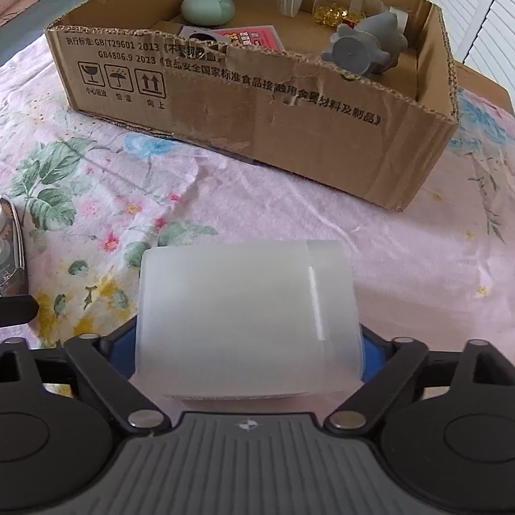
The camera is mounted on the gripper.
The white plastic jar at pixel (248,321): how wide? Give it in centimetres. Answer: 7.8 centimetres
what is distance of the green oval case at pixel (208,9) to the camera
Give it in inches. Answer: 10.2 inches
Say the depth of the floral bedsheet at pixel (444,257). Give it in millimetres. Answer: 182 millimetres
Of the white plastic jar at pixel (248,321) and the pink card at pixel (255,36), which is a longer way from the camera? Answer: The pink card
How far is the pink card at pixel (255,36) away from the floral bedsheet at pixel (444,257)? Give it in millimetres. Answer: 213 millimetres
